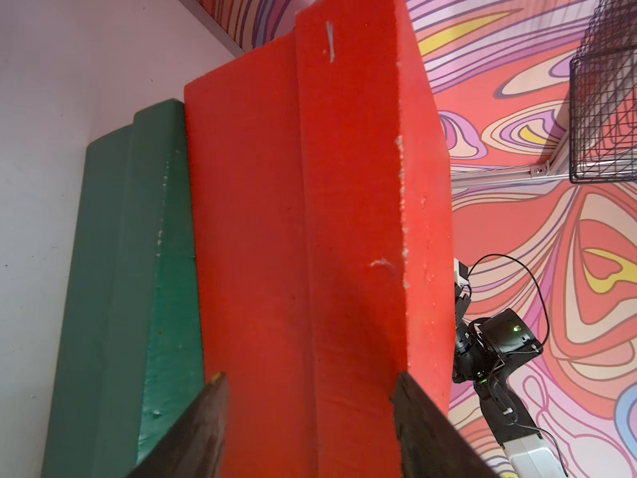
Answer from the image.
Depth check: which is nearer the camera, the green box seen at (123, 269) or the surface at (243, 124)? Answer: surface at (243, 124)
6 cm — is the surface at (347, 26) closer than that to the camera? Answer: no
how far away is the surface at (401, 24) from the camera in this shot
Measure in centimeters. Digits only. Answer: 9.7
Compute the depth of the surface at (292, 263) in camera coordinates. Measure in centimeters. Digits only. Answer: 11.9
Estimate the camera's range to the surface at (221, 154). Measure in centimeters. Digits only. Answer: 13.6
Compute the depth of the surface at (517, 149) in camera coordinates. Measure in centimeters. Digits only. Answer: 62.5
What's the distance to the surface at (255, 343) from the camera position? Measure in centimeters. Digits only. Answer: 13.0
